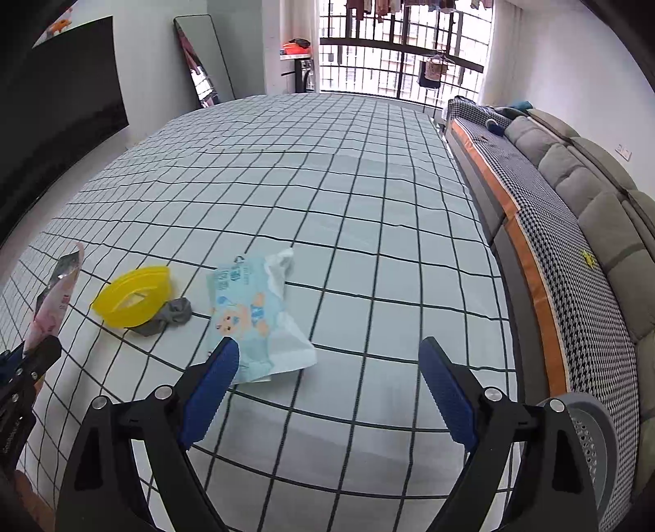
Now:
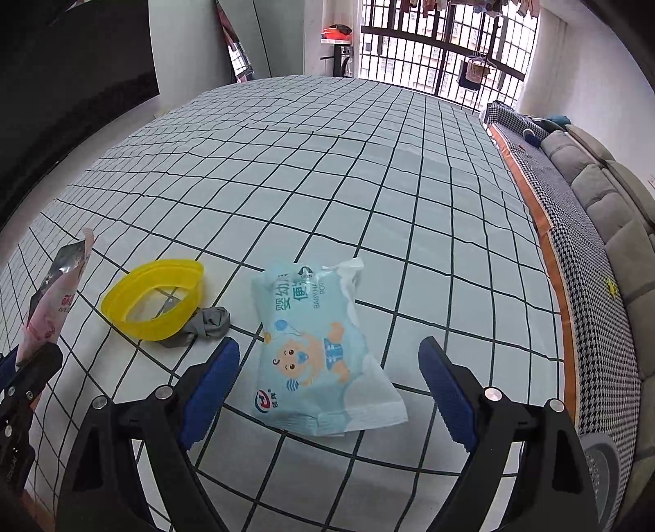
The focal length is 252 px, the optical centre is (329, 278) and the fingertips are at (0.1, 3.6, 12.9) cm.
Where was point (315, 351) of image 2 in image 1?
[244, 315]
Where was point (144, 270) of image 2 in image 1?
[125, 279]
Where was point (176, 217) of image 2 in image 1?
[149, 236]
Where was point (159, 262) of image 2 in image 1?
[136, 272]
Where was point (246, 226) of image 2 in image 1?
[204, 236]
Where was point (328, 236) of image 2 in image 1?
[269, 236]
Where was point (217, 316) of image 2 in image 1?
[180, 304]
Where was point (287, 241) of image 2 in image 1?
[236, 244]
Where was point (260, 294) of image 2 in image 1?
[211, 284]
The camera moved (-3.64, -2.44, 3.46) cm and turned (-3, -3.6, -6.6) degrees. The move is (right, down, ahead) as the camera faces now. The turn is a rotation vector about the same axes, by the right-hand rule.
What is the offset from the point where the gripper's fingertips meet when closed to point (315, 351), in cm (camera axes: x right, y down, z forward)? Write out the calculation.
Same point in image 1: (244, 315)
Lens distortion: small
Corrected for the turn = (244, 315) rotated by (3, 3.6, 6.6) degrees = (259, 292)
Shift in y = 292 - 351 = -59 px
Pixels from centre = 292 - 278 = 14 px
Depth = (focal length * move down - pixels from centre * move ahead) / shift = (252 * (-2.44) - 14 * 3.46) / (-59) = (-614.88 - 48.44) / (-59) = -663.32 / (-59) = 11.2 cm
Right of the camera ≈ -0.6 cm
Down from the camera ≈ 3.4 cm
Offset = (right, down, depth) - fingertips = (-0.6, 3.4, 11.2) - (0.1, 3.6, 12.9) = (-0.7, -0.2, -1.7) cm
Between the fingers? yes
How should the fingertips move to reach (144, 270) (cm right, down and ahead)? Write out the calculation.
Same point in image 1: (125, 279)
Lens distortion: too large to triangulate
Depth ≈ 15.2 cm
Right of the camera ≈ -14.0 cm
Down from the camera ≈ -0.6 cm
Offset = (right, down, depth) - fingertips = (-14.0, -0.6, 15.2) - (0.1, 3.6, 12.9) = (-14.1, -4.2, 2.3) cm
Between the fingers? no
